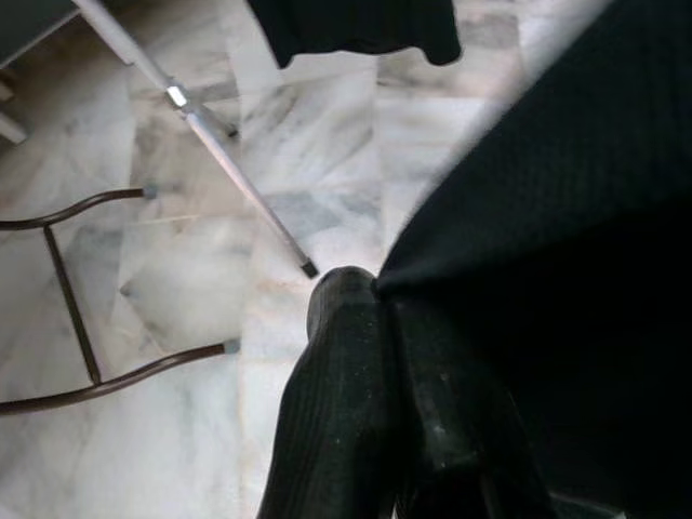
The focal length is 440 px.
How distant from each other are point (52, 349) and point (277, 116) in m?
0.688

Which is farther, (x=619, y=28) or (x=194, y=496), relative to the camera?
(x=194, y=496)

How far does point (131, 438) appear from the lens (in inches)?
31.21

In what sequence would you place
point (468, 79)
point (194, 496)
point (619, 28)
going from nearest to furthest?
point (619, 28) → point (194, 496) → point (468, 79)

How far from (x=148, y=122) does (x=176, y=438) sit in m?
0.769

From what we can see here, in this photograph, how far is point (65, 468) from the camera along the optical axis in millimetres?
808

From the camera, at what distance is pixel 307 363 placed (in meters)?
0.064

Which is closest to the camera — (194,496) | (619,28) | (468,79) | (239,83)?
(619,28)

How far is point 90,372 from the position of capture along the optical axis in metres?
0.725

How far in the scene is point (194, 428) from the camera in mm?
771

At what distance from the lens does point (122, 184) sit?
1.028 meters

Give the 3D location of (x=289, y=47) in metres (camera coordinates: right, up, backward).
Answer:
(-0.108, 0.377, -0.764)

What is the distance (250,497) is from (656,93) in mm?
795

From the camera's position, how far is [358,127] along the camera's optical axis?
91.7cm

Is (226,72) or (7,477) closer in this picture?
(7,477)

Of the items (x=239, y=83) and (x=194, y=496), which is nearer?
(x=194, y=496)

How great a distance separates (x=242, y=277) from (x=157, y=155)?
42.9 centimetres

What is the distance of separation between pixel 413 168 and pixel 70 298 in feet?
2.231

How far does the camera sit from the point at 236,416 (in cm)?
75.9

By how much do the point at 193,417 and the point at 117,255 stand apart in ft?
1.335

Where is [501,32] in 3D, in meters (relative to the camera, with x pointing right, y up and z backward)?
(0.319, 0.481, -0.912)

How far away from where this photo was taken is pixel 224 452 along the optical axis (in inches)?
29.37

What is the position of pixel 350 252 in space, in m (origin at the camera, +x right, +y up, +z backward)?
(0.001, 0.014, -0.812)
